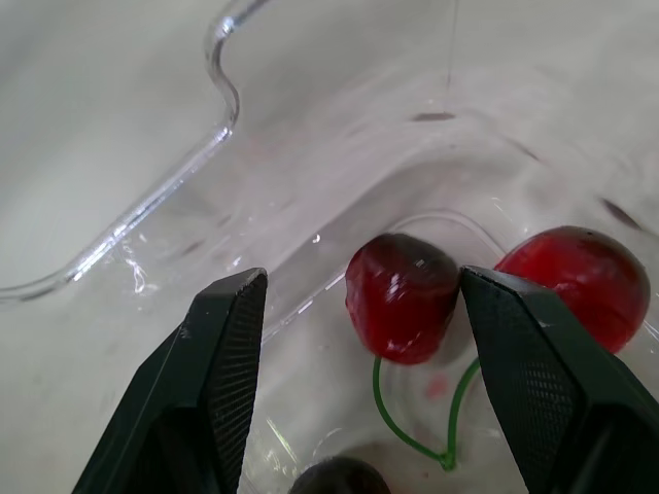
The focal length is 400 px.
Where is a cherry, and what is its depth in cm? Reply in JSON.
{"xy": [402, 280], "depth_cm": 10.0}
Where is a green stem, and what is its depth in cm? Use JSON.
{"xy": [447, 458], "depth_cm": 11.0}
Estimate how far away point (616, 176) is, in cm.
10.6
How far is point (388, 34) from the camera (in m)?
0.127
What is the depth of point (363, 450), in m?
0.116
